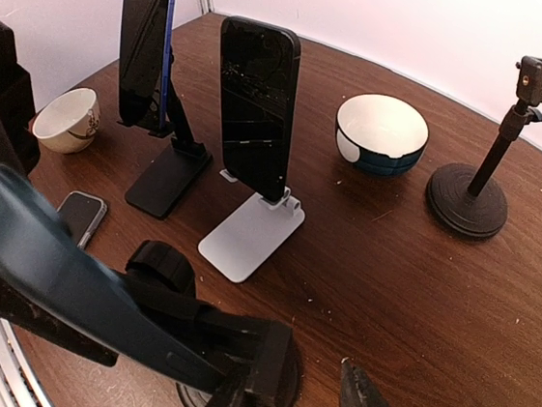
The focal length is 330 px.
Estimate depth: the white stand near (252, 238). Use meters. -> It's 0.346 meters away.
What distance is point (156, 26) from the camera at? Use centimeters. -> Estimated at 26.6 centimeters.
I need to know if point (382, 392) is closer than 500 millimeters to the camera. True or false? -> true
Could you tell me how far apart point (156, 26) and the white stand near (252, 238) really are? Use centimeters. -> I get 23.5 centimeters.
